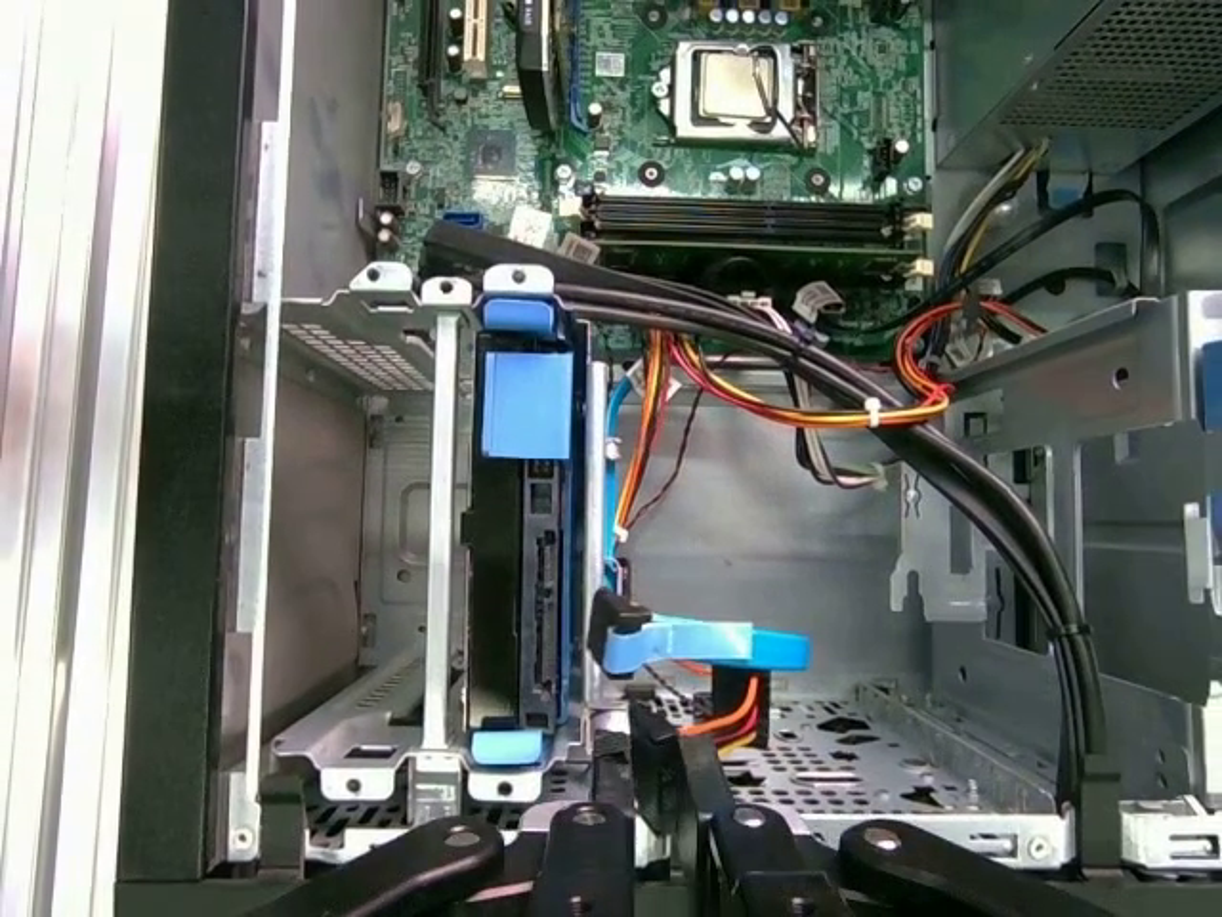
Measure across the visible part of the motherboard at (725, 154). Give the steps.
Physical span ~ 24.4 cm
Edge pixels: (380, 154), (925, 154)
Span in pixels = 925 - 380 = 545 px
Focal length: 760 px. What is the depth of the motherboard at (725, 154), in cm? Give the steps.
Depth = focal length * physical span / span in pixels = 760 * 24.4 / 545 = 34.0 cm
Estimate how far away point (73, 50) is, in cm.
35.2
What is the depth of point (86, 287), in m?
0.344
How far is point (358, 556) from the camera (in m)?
0.323
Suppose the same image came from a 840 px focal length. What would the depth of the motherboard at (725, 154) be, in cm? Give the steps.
Depth = focal length * physical span / span in pixels = 840 * 24.4 / 545 = 37.6 cm
